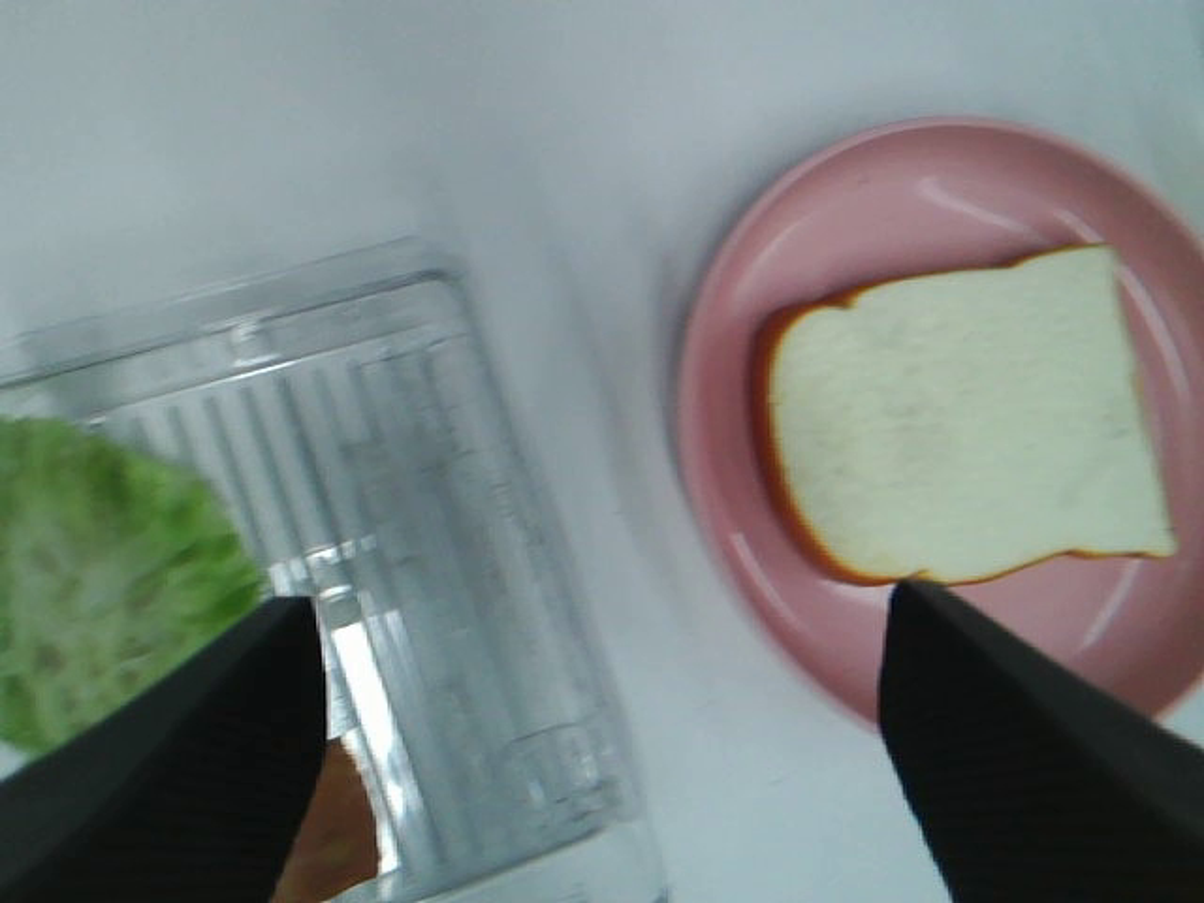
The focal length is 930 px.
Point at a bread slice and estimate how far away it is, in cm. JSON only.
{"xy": [950, 427], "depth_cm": 30.0}
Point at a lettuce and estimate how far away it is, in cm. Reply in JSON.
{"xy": [126, 569], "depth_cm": 26.9}
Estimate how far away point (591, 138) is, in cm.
31.7
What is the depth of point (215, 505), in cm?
28.2
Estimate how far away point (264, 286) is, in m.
0.294
